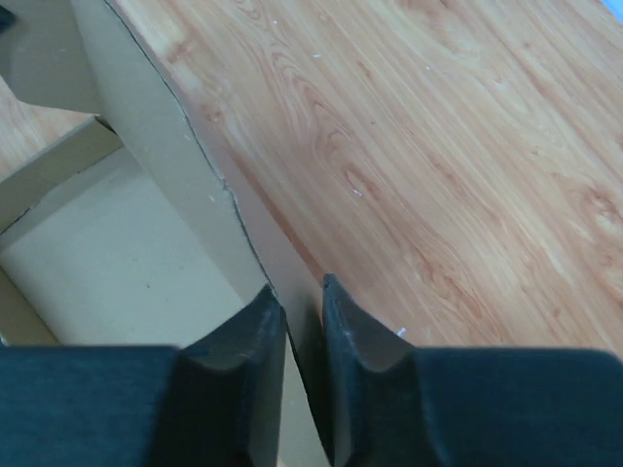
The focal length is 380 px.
how far apart point (450, 37) and point (393, 35)
Give it in inches. Tell me briefly. Roughly 2.5in in a straight line.
What's the range from the camera to point (594, 94)? Give it in inches. Tell me briefly. Somewhere near 16.1in.
the depth at point (319, 278)? Give it in inches. Tell me briefly. I'd say 15.7in.
what is distance of point (249, 111) to the camera
Give it in inches. Tell me briefly. Roughly 16.7in from the viewpoint.
What depth does the camera see point (393, 35) at? Give it in inches. Tell me briefly. Point (393, 35) sits about 16.9in away.
What depth would a depth sensor at the camera report for point (424, 235)? Give it in inches. Tell me briefly. That's 15.7in.
Estimate the true distance between point (249, 111) and point (424, 235). Give it in inches. Tell me briefly. Roughly 9.3in.
